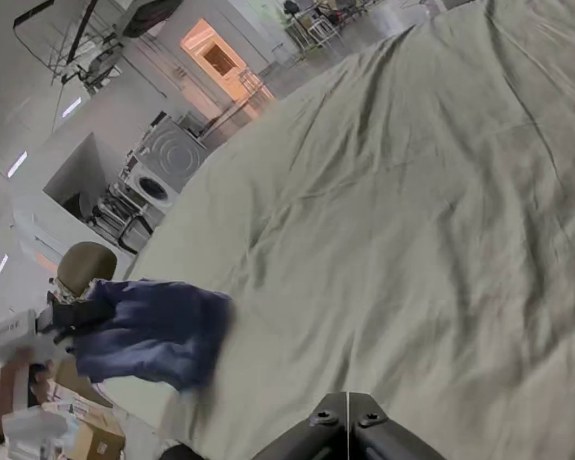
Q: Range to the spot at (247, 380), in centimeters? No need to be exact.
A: 31
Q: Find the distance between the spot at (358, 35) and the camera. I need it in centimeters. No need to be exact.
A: 408
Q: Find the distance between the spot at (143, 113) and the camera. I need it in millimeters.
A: 7004
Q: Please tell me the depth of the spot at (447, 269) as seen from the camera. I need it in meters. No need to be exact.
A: 0.23
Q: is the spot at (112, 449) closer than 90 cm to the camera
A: No.
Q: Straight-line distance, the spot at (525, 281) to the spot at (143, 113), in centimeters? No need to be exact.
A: 838
